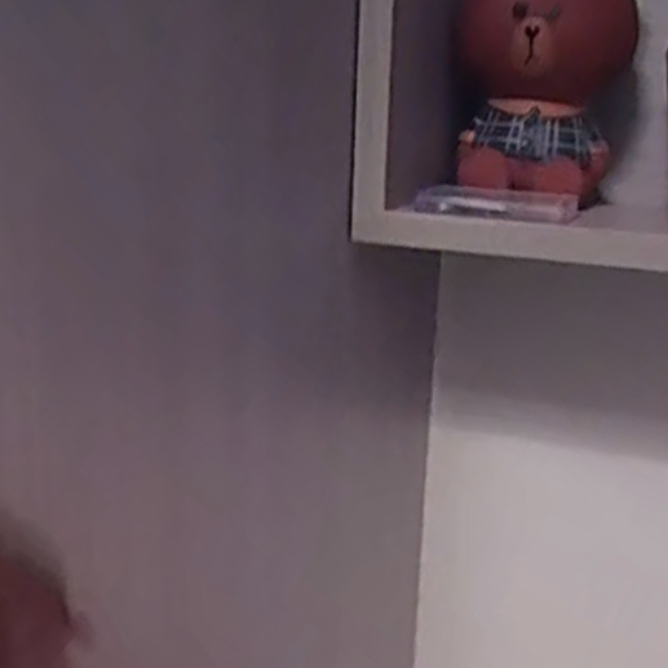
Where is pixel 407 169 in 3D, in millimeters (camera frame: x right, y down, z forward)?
(41, -92, 533)

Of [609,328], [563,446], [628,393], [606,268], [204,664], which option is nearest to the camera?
[204,664]

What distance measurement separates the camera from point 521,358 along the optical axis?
644mm

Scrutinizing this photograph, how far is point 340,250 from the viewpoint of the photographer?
20.33 inches

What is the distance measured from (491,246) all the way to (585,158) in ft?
0.443

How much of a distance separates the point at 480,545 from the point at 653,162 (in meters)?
0.324

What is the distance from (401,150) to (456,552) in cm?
36.3

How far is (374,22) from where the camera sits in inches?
19.81

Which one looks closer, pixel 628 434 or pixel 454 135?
pixel 454 135

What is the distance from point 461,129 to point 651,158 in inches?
5.55

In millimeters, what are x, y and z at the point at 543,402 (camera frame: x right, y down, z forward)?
(154, 50, 690)

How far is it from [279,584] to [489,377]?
275 mm

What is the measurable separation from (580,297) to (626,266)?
5.6cm

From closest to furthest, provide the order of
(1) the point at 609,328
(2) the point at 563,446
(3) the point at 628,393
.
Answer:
(1) the point at 609,328, (3) the point at 628,393, (2) the point at 563,446

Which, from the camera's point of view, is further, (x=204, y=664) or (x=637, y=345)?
(x=637, y=345)

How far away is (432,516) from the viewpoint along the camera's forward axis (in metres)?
0.750

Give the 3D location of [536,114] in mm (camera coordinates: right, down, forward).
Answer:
(124, -134, 578)

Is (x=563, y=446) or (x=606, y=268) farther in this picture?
(x=563, y=446)

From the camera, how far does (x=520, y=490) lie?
2.374ft

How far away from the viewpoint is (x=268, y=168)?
0.440 metres

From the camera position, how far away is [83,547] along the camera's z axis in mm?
320

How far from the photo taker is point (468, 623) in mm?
770

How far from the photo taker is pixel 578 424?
0.696 meters
